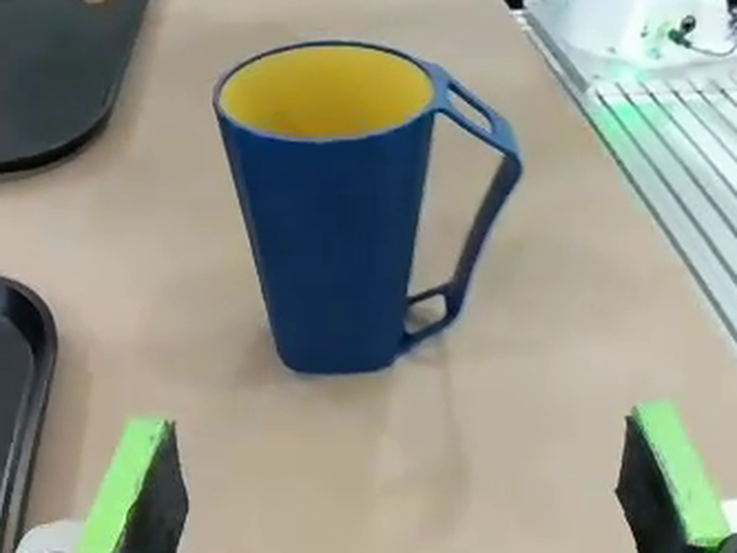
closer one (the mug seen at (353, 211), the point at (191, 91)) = The mug seen at (353, 211).
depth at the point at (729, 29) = 33 inches.
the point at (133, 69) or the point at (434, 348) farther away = The point at (133, 69).
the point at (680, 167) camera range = 27 inches.
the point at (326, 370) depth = 13 inches.
